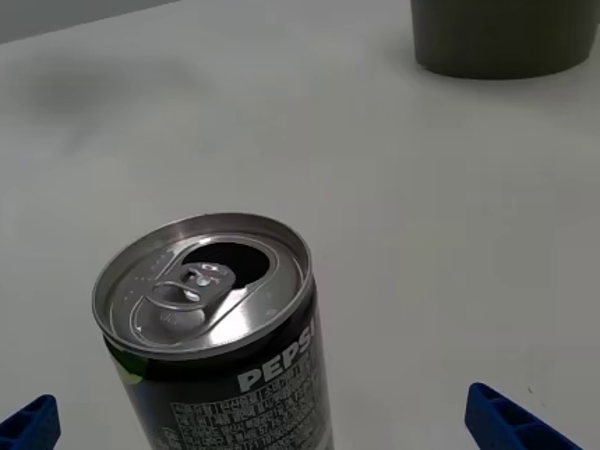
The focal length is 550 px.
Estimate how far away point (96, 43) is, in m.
0.761
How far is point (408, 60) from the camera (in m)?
0.531
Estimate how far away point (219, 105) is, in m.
0.502
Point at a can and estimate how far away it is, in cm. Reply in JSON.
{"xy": [222, 353], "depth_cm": 10.6}
